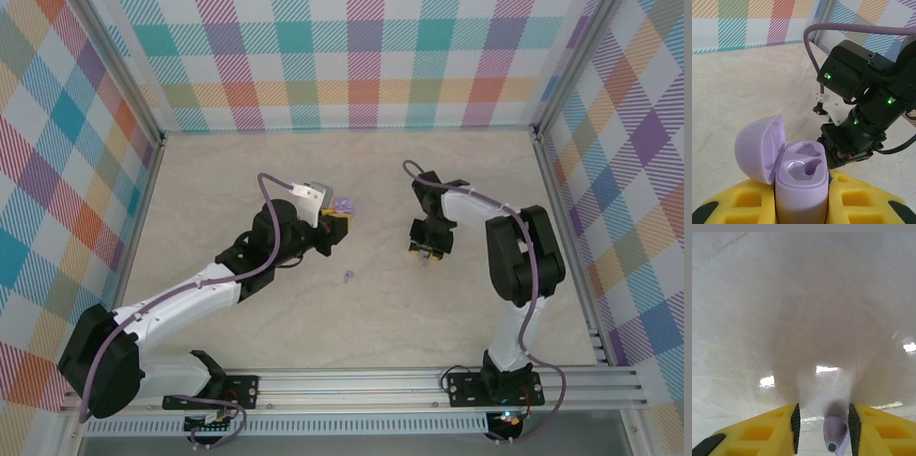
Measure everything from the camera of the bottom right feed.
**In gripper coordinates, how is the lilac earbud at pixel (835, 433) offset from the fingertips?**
It needs 6 mm right, 7 mm down and 6 mm back.

